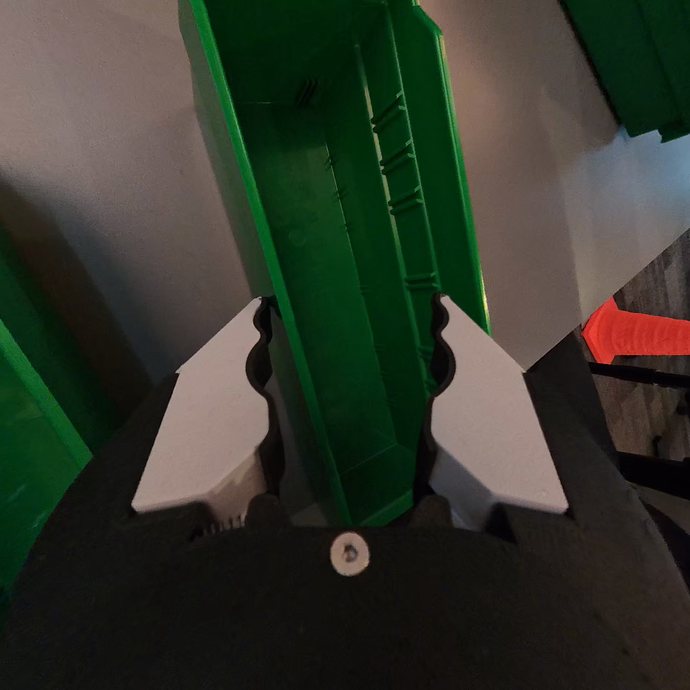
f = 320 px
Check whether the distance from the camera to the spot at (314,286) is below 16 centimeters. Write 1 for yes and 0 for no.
0
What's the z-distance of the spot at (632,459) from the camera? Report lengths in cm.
51.0 centimeters
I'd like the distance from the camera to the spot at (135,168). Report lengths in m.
0.175 meters
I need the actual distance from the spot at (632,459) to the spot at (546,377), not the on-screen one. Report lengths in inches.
10.9 inches
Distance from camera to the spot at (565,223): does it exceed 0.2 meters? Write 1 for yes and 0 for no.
1
